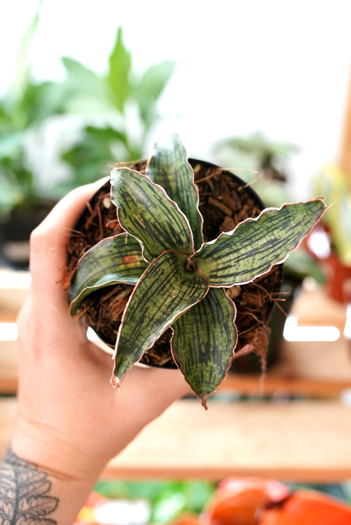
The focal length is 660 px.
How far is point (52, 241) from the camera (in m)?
0.339
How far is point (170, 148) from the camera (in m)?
0.304
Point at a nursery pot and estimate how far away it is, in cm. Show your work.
Pixel: (217, 220)
Edges: (69, 248), (281, 275)
Span in the image = √((281 - 69)² + (275 - 248)²) = 214 px
True span ≈ 10.7 cm
Distance from the camera = focal length · true span / span in the image = 660 · 10.7 / 214 = 33.0 cm
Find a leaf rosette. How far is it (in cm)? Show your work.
Pixel: (183, 265)
Edges: (115, 385), (178, 137)
Span in the image = √((178 - 115)² + (385 - 137)²) = 256 px
True span ≈ 11.1 cm
Distance from the camera = focal length · true span / span in the image = 660 · 11.1 / 256 = 28.6 cm
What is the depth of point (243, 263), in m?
0.284
